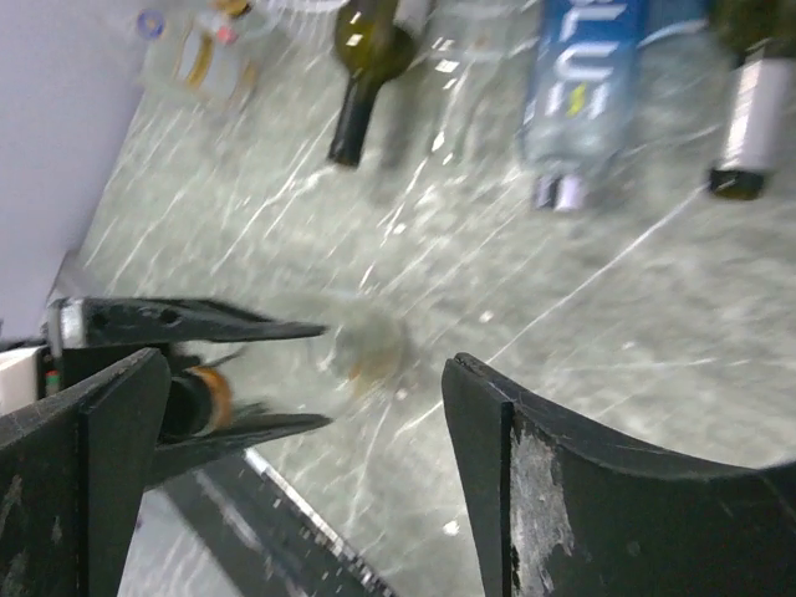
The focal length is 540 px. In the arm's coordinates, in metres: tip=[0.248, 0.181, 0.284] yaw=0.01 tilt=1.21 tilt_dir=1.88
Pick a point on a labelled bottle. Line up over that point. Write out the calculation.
Labelled bottle: at (592, 31)
Where the gripper would land: (573, 399)
Error right in the picture ~ 0.051 m
Error up in the picture ~ 0.213 m
Picture right, in the arm's axes = (cos(yaw), sin(yaw)) = (cos(0.01), sin(0.01)) = (1.000, 0.010)
Picture up, in the arm's axes = (-sin(yaw), cos(yaw)) = (-0.010, 1.000)
Move = error right * picture right + error up * picture up = 0.051 * (1.000, 0.010) + 0.213 * (-0.010, 1.000) = (0.049, 0.214) m
Target = tip + move = (0.248, 0.181) + (0.049, 0.214) = (0.297, 0.395) m
Distance to move = sqrt(0.049**2 + 0.214**2) = 0.220 m
Already lined up (within 0.02 m)? 0.220 >= 0.02, so no
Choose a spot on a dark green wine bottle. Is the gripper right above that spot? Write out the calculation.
Dark green wine bottle: at (768, 30)
Where the gripper would land: (573, 399)
Error right in the picture ~ 0.130 m
Error up in the picture ~ 0.186 m
Picture right, in the arm's axes = (cos(yaw), sin(yaw)) = (cos(0.01), sin(0.01)) = (1.000, 0.010)
Picture up, in the arm's axes = (-sin(yaw), cos(yaw)) = (-0.010, 1.000)
Move = error right * picture right + error up * picture up = 0.130 * (1.000, 0.010) + 0.186 * (-0.010, 1.000) = (0.128, 0.187) m
Target = tip + move = (0.248, 0.181) + (0.128, 0.187) = (0.376, 0.368) m
Distance to move = sqrt(0.128**2 + 0.187**2) = 0.227 m
Lined up (within 0.02 m)? 0.227 >= 0.02, so no
